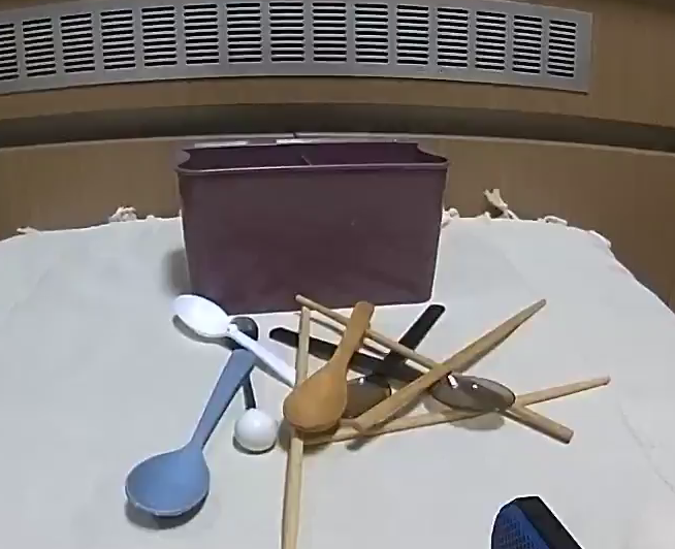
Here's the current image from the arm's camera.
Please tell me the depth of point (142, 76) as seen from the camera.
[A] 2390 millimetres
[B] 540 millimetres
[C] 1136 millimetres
B
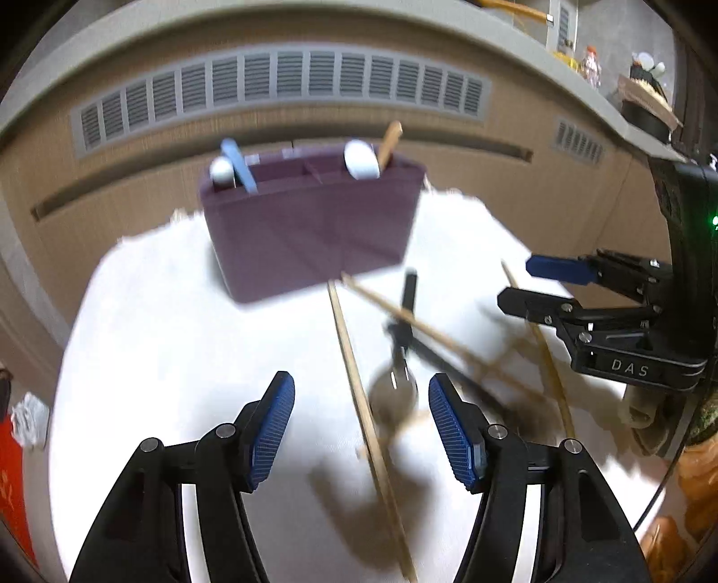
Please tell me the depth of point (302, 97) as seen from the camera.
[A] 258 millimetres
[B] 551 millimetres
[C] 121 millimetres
A
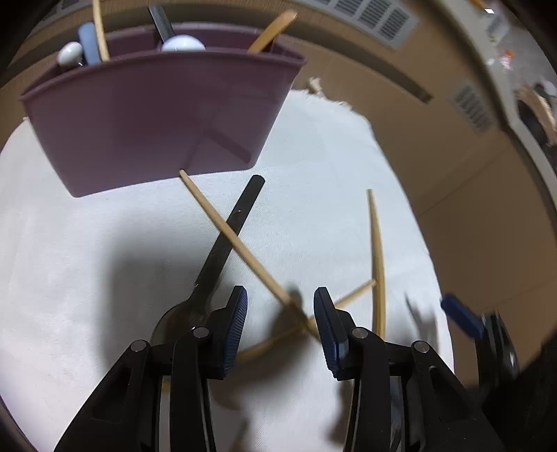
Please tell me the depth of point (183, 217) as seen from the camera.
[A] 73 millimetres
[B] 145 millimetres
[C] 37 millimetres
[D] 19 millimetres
B
